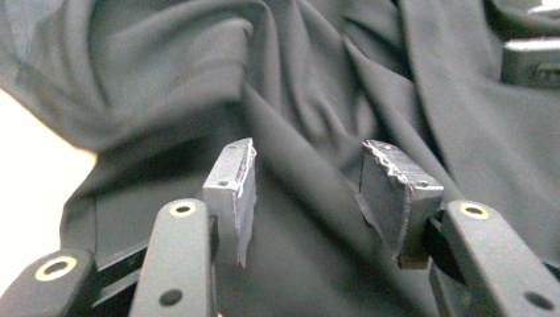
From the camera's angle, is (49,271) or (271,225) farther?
(271,225)

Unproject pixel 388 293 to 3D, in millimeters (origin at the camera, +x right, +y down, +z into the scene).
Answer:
(45, 55, 117)

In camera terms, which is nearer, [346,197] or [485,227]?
[485,227]

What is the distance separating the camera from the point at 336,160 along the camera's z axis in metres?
0.145

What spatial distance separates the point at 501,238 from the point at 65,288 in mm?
86

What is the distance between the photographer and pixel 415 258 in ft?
0.264

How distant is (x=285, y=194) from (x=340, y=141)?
4.2 centimetres

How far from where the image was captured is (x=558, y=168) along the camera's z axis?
17.0cm

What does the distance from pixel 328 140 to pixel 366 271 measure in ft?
0.216

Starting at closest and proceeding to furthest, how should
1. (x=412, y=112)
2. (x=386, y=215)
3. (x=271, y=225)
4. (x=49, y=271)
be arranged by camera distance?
1. (x=49, y=271)
2. (x=386, y=215)
3. (x=271, y=225)
4. (x=412, y=112)

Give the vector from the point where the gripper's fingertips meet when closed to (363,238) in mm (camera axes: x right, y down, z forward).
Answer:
(25, 25, 4)

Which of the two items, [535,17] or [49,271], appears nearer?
[49,271]

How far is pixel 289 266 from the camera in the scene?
0.377 ft

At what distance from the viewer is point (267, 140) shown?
0.137m

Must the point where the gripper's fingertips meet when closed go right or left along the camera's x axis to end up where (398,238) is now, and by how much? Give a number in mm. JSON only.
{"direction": "right", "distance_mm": 24}

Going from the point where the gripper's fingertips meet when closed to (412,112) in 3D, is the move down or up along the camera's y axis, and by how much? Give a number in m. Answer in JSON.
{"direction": "up", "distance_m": 0.035}

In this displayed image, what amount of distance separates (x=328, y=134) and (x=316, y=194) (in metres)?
0.041

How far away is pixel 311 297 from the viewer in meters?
0.113

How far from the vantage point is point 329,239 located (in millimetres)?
121

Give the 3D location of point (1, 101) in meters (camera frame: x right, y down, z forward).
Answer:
(-0.114, -0.024, 0.117)

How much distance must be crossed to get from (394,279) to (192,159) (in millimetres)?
102

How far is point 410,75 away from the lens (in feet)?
0.598

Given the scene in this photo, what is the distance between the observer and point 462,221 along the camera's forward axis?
6.5cm

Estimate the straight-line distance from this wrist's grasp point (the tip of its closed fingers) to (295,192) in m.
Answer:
0.018

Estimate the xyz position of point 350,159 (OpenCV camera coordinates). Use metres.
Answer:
(0.036, 0.000, 0.145)

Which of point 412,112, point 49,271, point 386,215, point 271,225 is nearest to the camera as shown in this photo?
point 49,271
